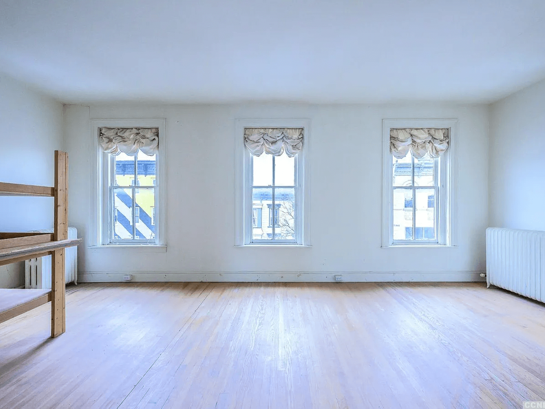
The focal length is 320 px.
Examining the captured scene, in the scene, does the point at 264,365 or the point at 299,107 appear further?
the point at 299,107

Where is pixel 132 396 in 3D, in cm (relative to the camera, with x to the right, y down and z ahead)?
(-89, 121, 198)

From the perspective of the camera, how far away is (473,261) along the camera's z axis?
5.17 meters

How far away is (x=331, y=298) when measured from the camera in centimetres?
419

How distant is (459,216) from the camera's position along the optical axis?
5.15 meters

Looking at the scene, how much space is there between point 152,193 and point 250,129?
190 centimetres

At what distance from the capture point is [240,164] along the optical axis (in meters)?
5.07

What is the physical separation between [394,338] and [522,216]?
10.0 ft

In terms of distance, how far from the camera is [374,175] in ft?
16.8

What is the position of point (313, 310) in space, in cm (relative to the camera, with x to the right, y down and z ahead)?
(48, 123, 372)

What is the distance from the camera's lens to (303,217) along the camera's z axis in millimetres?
5120

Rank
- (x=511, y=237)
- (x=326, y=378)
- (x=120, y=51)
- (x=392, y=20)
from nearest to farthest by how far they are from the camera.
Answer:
(x=326, y=378), (x=392, y=20), (x=120, y=51), (x=511, y=237)

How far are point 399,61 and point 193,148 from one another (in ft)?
10.3

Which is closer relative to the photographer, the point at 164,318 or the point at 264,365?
the point at 264,365

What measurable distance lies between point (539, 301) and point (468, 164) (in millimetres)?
2157

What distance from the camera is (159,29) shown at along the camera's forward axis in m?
2.85

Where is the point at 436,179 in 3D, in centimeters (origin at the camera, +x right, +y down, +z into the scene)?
(268, -41, 532)

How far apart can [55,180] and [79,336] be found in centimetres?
144

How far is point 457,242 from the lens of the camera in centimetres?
515

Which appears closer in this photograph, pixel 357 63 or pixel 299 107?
pixel 357 63

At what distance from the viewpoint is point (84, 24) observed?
2.77 meters

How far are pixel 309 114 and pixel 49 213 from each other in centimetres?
427

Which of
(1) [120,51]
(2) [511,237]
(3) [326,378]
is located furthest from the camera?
(2) [511,237]
